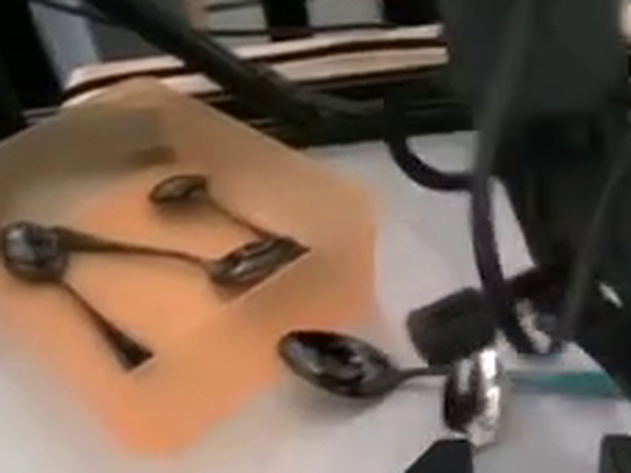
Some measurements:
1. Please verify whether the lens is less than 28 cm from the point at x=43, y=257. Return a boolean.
false
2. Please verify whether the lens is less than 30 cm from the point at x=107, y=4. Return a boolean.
false
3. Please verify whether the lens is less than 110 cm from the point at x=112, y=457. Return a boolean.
true
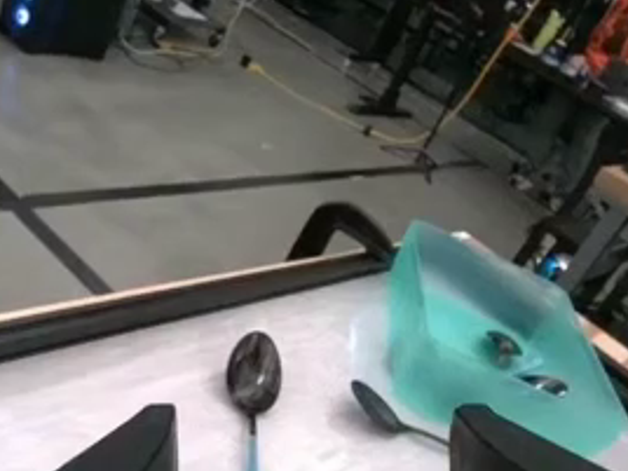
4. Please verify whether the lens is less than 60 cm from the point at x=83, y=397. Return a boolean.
true
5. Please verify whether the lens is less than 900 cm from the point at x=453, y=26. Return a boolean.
true
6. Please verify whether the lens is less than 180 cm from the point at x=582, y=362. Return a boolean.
true
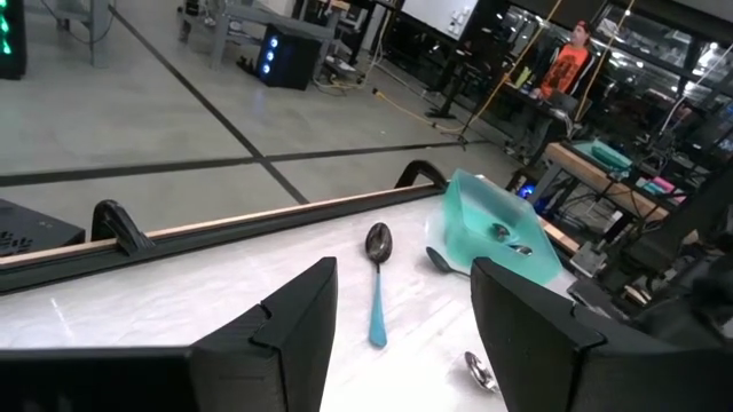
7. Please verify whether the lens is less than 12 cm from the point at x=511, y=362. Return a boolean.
true
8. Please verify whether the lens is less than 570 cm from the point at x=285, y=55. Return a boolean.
true
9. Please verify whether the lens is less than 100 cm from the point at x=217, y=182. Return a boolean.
false
